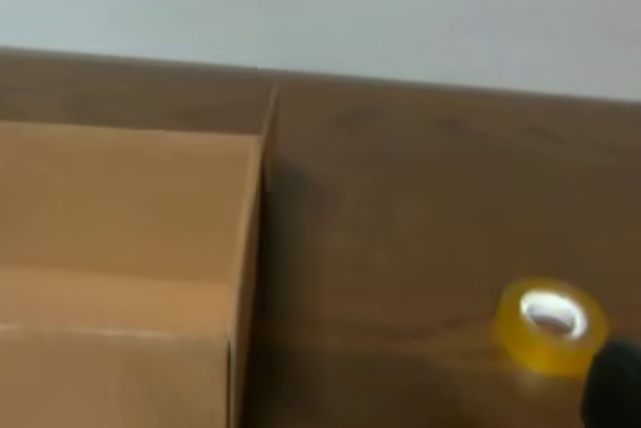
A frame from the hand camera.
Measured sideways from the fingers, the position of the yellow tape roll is 16 centimeters right.
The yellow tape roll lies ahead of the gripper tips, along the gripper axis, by 21 centimeters.
